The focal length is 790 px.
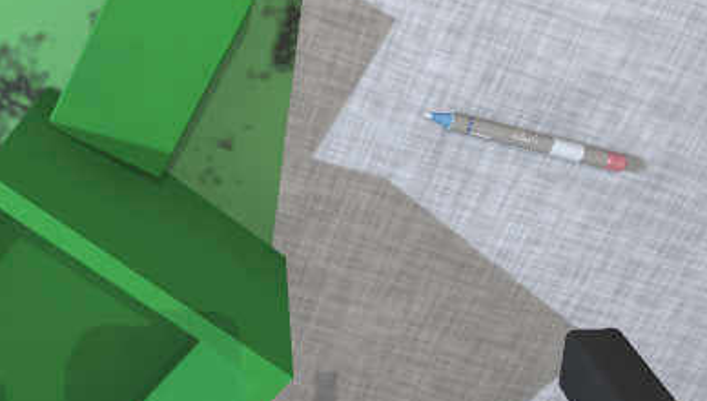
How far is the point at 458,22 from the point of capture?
12.55 inches

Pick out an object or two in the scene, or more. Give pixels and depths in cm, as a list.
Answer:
- bin (33, 381): 36.7 cm
- block (153, 51): 27.4 cm
- pen (531, 141): 33.7 cm

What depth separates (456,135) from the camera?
0.340 m

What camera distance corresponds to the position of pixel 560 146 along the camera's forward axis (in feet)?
1.114

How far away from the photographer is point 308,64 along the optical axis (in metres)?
0.319

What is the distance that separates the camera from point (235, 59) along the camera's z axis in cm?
31.4

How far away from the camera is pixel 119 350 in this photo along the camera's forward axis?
0.364 metres

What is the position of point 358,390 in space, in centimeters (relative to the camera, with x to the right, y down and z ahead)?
(0.1, 9.3, 39.3)

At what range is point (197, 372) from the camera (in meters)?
0.331

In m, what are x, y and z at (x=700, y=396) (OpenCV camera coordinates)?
(0.168, 0.096, 0.416)

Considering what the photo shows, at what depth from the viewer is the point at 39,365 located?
363 millimetres
